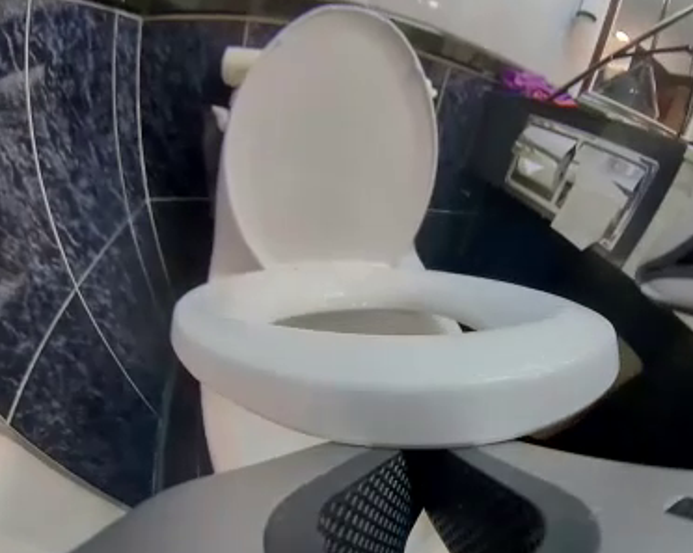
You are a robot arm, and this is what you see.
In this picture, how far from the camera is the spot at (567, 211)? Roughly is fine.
0.41 meters

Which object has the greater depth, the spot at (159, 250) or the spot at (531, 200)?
The spot at (159, 250)

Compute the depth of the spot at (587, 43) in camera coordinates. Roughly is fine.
0.50 meters

